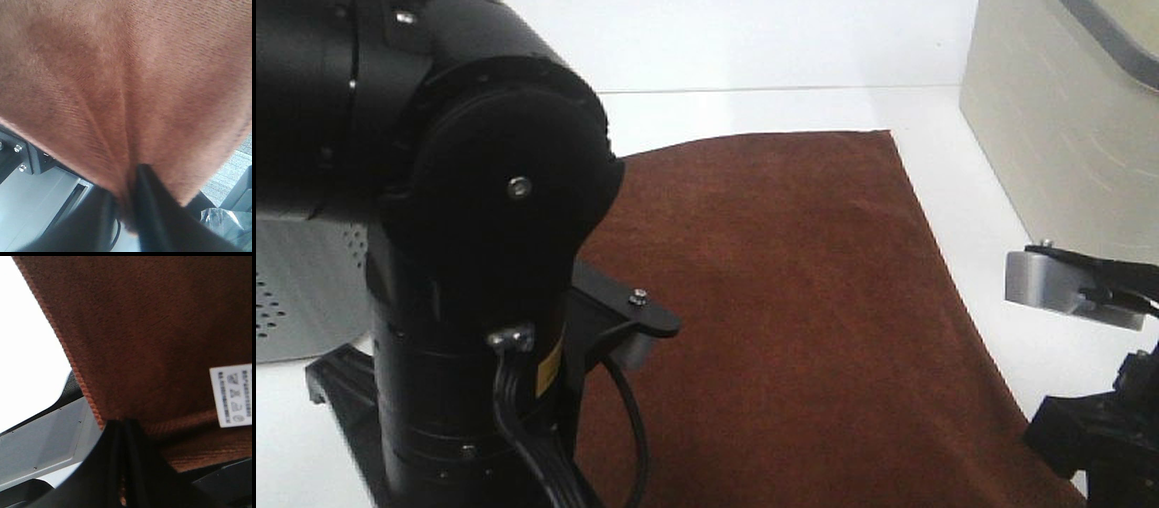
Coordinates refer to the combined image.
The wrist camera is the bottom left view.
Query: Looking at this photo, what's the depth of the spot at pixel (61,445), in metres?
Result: 0.788m from the camera.
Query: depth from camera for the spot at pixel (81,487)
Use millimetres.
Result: Looks like 69mm.
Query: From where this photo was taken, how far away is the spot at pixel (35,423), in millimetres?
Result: About 939mm from the camera.
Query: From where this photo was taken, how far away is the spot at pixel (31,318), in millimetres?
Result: The camera is 200mm from the spot at pixel (31,318).
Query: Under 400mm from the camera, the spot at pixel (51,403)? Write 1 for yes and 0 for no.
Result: 1
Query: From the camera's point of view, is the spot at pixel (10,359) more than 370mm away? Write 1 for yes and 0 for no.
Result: 0
